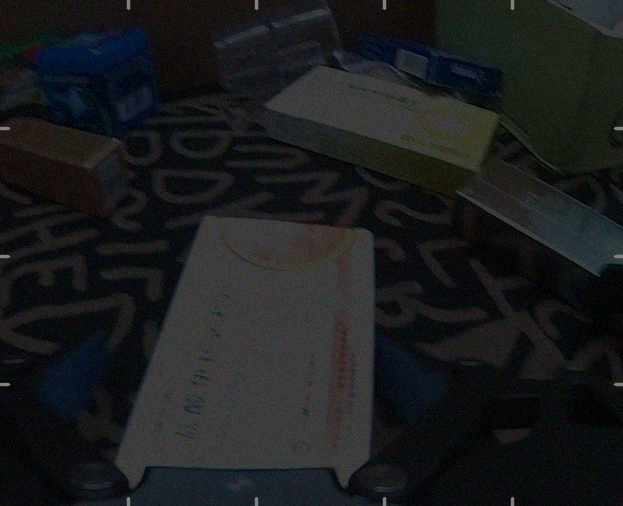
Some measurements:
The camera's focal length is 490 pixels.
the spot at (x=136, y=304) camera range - 187 mm.
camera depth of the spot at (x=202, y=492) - 62 mm.
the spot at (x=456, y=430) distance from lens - 78 mm.
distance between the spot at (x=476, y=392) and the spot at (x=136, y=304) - 140 mm.
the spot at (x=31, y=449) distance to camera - 64 mm.
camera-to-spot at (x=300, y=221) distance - 227 mm.
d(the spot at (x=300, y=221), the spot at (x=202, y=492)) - 172 mm.
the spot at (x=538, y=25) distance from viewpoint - 238 mm.
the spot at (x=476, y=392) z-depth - 89 mm.
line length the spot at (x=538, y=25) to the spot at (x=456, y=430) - 247 mm.
